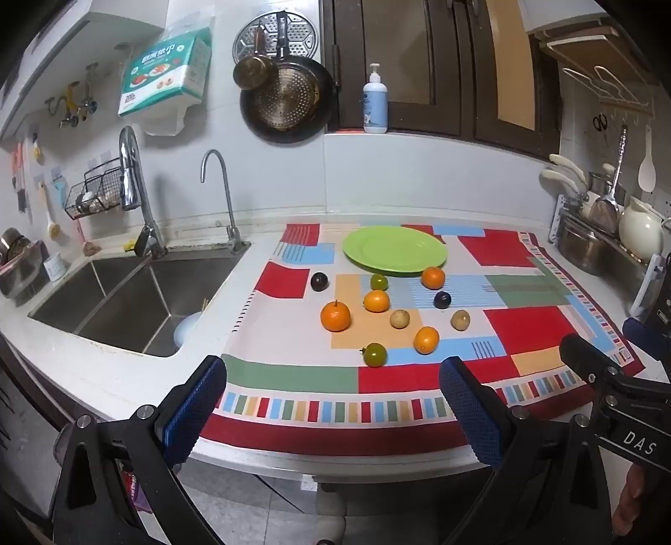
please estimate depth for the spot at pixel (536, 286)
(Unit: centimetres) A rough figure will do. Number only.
41
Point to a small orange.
(427, 340)
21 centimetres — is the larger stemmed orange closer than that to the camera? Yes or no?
no
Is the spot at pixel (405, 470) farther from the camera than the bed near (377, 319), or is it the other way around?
no bed visible
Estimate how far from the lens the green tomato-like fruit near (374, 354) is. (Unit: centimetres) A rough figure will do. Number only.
28
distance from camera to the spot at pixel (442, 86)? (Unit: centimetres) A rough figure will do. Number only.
48
